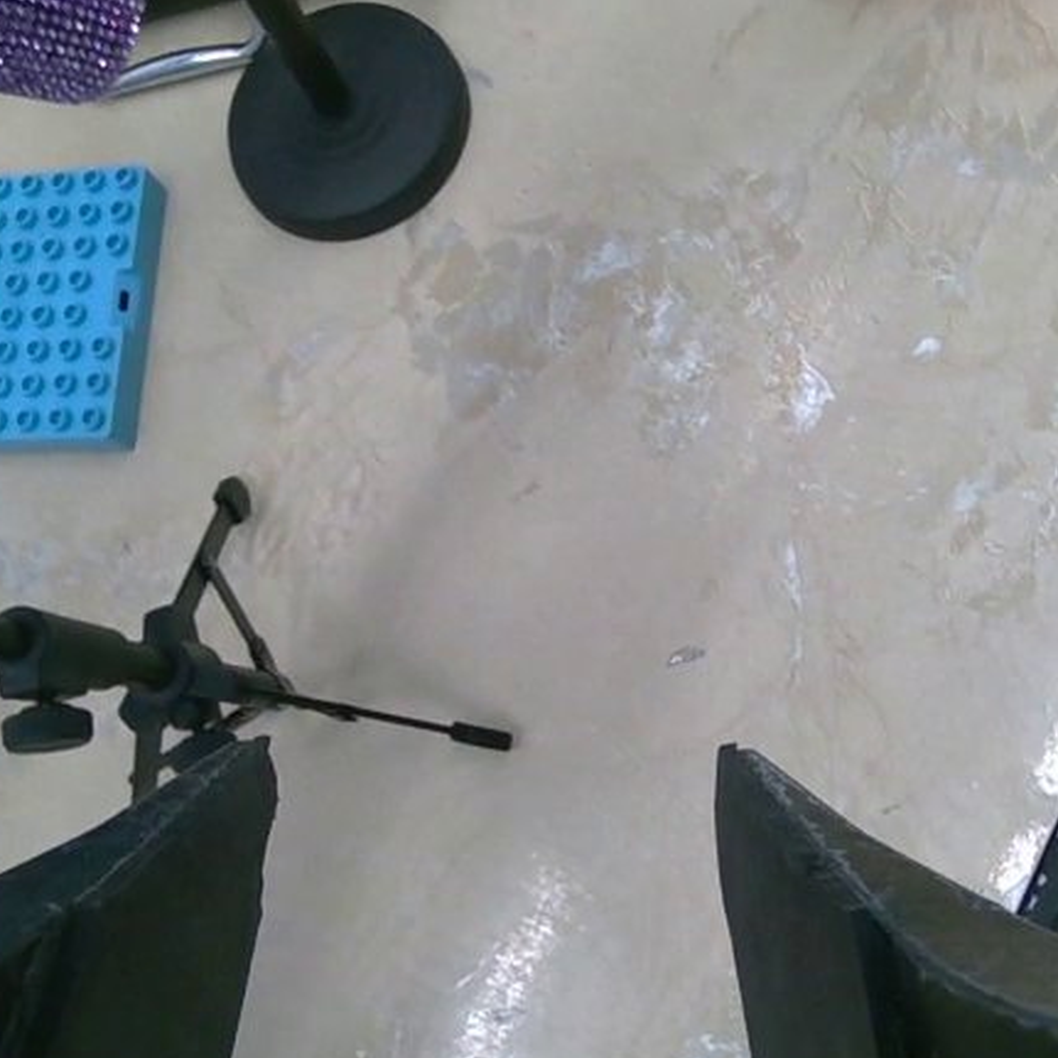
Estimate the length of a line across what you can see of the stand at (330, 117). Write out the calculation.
Physical span ≈ 10.8 cm
Edge pixels: (232, 108), (467, 131)
Span in the image = √((467 − 232)² + (131 − 108)²) = 236 px
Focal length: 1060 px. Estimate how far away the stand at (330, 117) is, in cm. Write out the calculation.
Distance from the camera = focal length × physical span / span in the image = 1060 × 10.8 / 236 = 48.5 cm
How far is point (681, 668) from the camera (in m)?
0.40
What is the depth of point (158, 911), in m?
0.10
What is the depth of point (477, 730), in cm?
40.1
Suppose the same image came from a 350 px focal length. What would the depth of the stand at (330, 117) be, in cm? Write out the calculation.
Distance from the camera = focal length × physical span / span in the image = 350 × 10.8 / 236 = 16.0 cm
